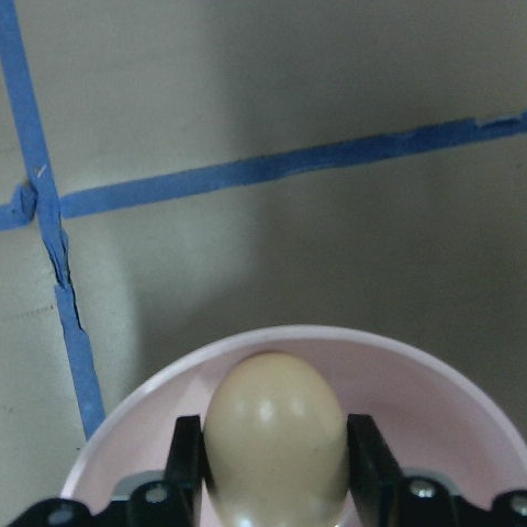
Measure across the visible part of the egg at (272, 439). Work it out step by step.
Physical span ≈ 3.9 cm
Opposite edges: (204, 439), (346, 439)
Span in pixels = 346 − 204 = 142 px
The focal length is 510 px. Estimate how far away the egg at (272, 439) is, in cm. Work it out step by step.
Depth = focal length × physical span ÷ span in pixels = 510 × 3.9 ÷ 142 = 14.0 cm
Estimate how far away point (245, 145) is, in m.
0.20
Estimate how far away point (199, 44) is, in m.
0.20
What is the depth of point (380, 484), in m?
0.12
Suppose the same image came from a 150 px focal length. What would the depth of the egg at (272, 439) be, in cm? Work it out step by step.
Depth = focal length × physical span ÷ span in pixels = 150 × 3.9 ÷ 142 = 4.1 cm
